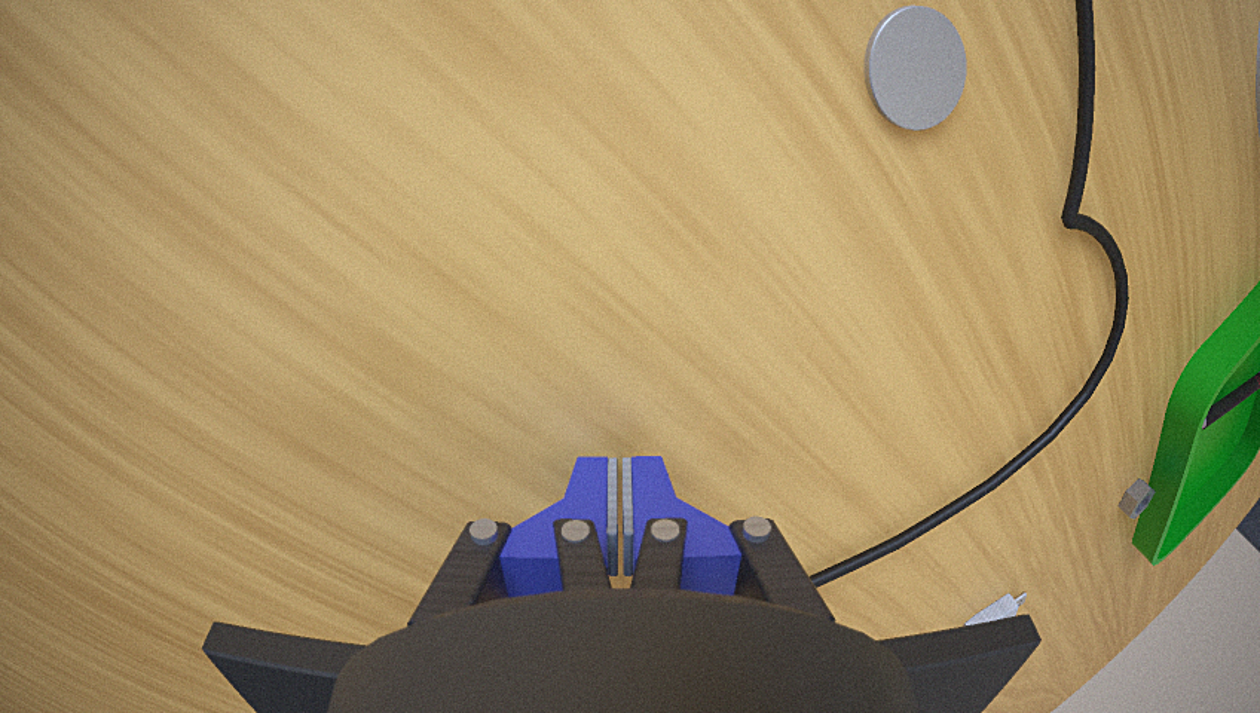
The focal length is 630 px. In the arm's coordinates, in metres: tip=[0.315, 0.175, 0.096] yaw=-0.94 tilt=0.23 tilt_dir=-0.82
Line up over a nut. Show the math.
Nut: at (1135, 498)
Spot straight below the gripper: (615, 468)
Offset right in the image ≈ 0.228 m
Offset up in the image ≈ -0.074 m
Image right, in the arm's axes = (cos(yaw), sin(yaw)) = (cos(-0.94), sin(-0.94)) = (0.590, -0.808)
Image up, in the arm's axes = (-sin(yaw), cos(yaw)) = (0.808, 0.590)
Move = offset right * image right + offset up * image up = 0.228 * (0.590, -0.808) + (-0.074) * (0.808, 0.590) = (0.075, -0.228) m
Target = tip + move = (0.315, 0.175) + (0.075, -0.228) = (0.390, -0.053) m
Distance to move = sqrt(0.075^2 + (-0.228)^2) = 0.240 m
Lined up to begin with (within 0.02 m)? 0.240 >= 0.02, so no
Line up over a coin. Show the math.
Coin: at (914, 67)
Spot straight below the gripper: (615, 468)
Offset right in the image ≈ 0.053 m
Offset up in the image ≈ 0.078 m
Image right, in the arm's axes = (cos(yaw), sin(yaw)) = (cos(-0.94), sin(-0.94)) = (0.590, -0.808)
Image up, in the arm's axes = (-sin(yaw), cos(yaw)) = (0.808, 0.590)
Move = offset right * image right + offset up * image up = 0.053 * (0.590, -0.808) + 0.078 * (0.808, 0.590) = (0.094, 0.003) m
Target = tip + move = (0.315, 0.175) + (0.094, 0.003) = (0.409, 0.178) m
Distance to move = sqrt(0.094^2 + 0.003^2) = 0.094 m
Lined up to begin with (within 0.02 m)? 0.094 >= 0.02, so no
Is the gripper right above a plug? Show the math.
Plug: at (999, 609)
Spot straight below the gripper: (615, 468)
Offset right in the image ≈ 0.160 m
Offset up in the image ≈ -0.115 m
Image right, in the arm's axes = (cos(yaw), sin(yaw)) = (cos(-0.94), sin(-0.94)) = (0.590, -0.808)
Image up, in the arm's axes = (-sin(yaw), cos(yaw)) = (0.808, 0.590)
Move = offset right * image right + offset up * image up = 0.160 * (0.590, -0.808) + (-0.115) * (0.808, 0.590) = (0.001, -0.197) m
Target = tip + move = (0.315, 0.175) + (0.001, -0.197) = (0.316, -0.022) m
Distance to move = sqrt(0.001^2 + (-0.197)^2) = 0.197 m
Lined up (within 0.02 m)? 0.197 >= 0.02, so no
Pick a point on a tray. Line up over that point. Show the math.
Tray: at (1216, 443)
Spot straight below the gripper: (615, 468)
Offset right in the image ≈ 0.324 m
Offset up in the image ≈ -0.072 m (measured in the arm's xy plane; from this camera angle, the point appears above the landing spot)
Image right, in the arm's axes = (cos(yaw), sin(yaw)) = (cos(-0.94), sin(-0.94)) = (0.590, -0.808)
Image up, in the arm's axes = (-sin(yaw), cos(yaw)) = (0.808, 0.590)
Move = offset right * image right + offset up * image up = 0.324 * (0.590, -0.808) + (-0.072) * (0.808, 0.590) = (0.133, -0.304) m
Target = tip + move = (0.315, 0.175) + (0.133, -0.304) = (0.448, -0.129) m
Distance to move = sqrt(0.133^2 + (-0.304)^2) = 0.332 m
Lined up to begin with (within 0.02 m)? 0.332 >= 0.02, so no
